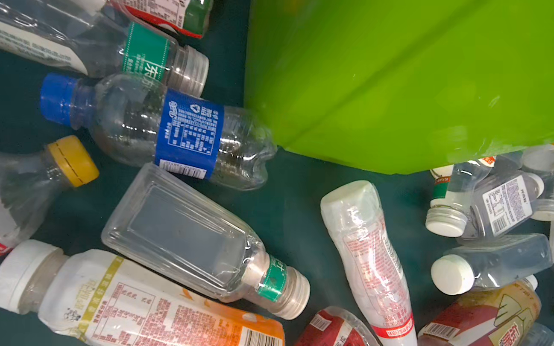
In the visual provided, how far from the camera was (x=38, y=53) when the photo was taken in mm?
188

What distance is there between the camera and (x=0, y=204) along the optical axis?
15.9 centimetres

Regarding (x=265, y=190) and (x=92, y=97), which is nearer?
(x=92, y=97)

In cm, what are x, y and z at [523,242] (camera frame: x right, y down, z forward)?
(29.2, 7.7, 33.1)

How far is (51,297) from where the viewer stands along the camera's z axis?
6.25 inches

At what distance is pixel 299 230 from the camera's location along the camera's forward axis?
0.932ft

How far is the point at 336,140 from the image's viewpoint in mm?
257

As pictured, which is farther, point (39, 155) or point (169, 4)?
point (169, 4)

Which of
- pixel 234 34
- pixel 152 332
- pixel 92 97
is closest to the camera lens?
pixel 152 332

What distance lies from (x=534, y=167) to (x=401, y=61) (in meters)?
0.40

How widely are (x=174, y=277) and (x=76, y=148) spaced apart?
0.324ft

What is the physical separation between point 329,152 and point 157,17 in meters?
0.18

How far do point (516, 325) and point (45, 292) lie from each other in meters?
0.43

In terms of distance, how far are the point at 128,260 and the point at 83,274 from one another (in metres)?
0.04

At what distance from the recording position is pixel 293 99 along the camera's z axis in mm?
210

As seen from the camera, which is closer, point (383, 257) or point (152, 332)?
point (152, 332)

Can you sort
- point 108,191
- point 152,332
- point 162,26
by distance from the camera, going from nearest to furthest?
1. point 152,332
2. point 108,191
3. point 162,26

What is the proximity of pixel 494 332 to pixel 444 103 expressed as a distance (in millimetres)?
251

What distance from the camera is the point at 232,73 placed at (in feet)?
0.94

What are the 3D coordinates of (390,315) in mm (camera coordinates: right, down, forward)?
(106, 124, 254)

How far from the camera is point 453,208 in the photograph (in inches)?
12.42

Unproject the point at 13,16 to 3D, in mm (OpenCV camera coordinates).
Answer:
(-151, -83, 175)

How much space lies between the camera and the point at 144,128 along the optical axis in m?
0.20
